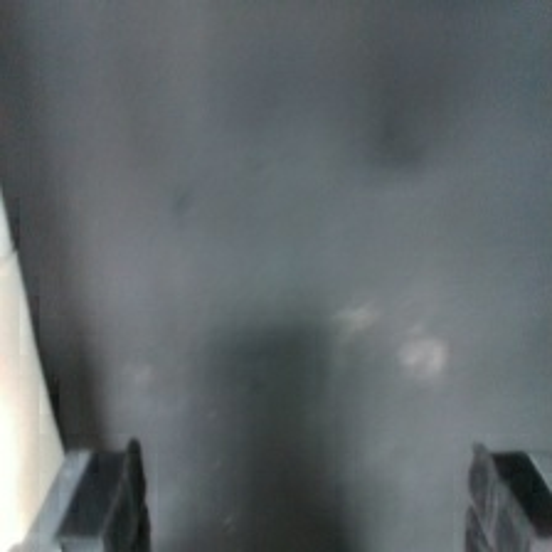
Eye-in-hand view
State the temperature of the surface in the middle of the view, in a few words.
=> Can't tell from a photo
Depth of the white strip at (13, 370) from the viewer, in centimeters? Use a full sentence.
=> Looking through the camera, the white strip at (13, 370) is about 11.8 centimeters away.
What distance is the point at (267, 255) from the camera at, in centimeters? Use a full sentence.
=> The depth of the point at (267, 255) is 11.9 centimeters.
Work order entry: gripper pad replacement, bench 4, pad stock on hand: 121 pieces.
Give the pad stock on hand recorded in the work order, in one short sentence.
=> The pad stock on hand is 121 pieces.
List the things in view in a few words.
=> Blurry grey surface, bright white object, two dark gripper tips
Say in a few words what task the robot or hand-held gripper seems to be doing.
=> Unclear; perhaps approaching a surface, holding nothing visible
